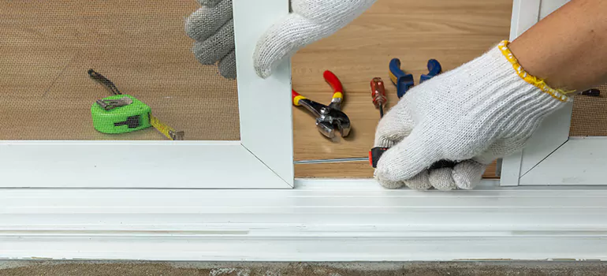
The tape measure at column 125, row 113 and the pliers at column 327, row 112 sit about 337 mm from each other.
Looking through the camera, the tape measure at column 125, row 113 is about 803 mm away.
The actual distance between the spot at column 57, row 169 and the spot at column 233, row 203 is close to 231 mm.
